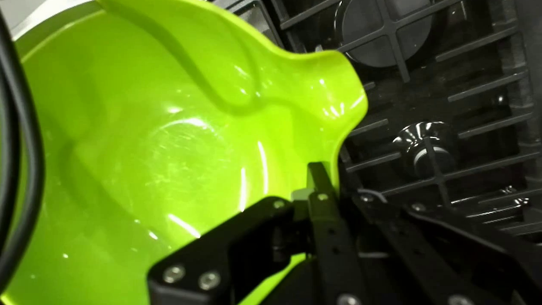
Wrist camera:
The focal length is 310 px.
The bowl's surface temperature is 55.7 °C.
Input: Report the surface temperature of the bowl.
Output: The bowl's surface temperature is 55.7 °C.
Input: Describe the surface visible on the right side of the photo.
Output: It is a glossy black surface with dark bars over it, looking like a stovetop with burner grates.
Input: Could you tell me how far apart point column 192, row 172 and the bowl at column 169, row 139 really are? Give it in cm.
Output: The segment joining point column 192, row 172 and the bowl at column 169, row 139 has a length of 2.7 cm.
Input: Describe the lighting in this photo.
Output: Bright light from above leaves sharp, shiny highlights on the glossy surfaces, while the dark areas stay deep in shadow.
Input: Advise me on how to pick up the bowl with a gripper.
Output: Pinch the rim firmly with one jaw inside and one outside, and lift slowly so that the smooth plastic doesn't slip or tip.
